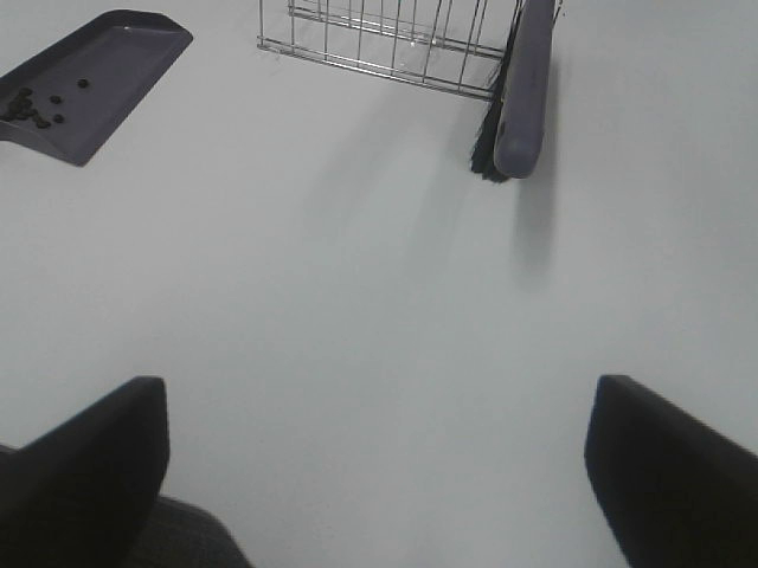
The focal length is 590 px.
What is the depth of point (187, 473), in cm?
35.0
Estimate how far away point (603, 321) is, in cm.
44.5
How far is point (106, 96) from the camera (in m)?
0.562
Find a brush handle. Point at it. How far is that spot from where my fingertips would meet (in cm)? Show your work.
Where the fingertips would meet: pixel (380, 417), depth: about 12.0 cm
Brush handle: pixel (525, 95), depth: about 38.5 cm
Ahead = object depth - fingertip depth = 38.5 - 12.0 = 26.5 cm
Right of the fingertips: about 9.4 cm
Down from the fingertips: about -14.1 cm
Straight-line distance = sqrt(ahead^2 + right^2 + down^2) = sqrt(26.5^2 + 9.4^2 + (-14.1)^2) = 31.5 cm
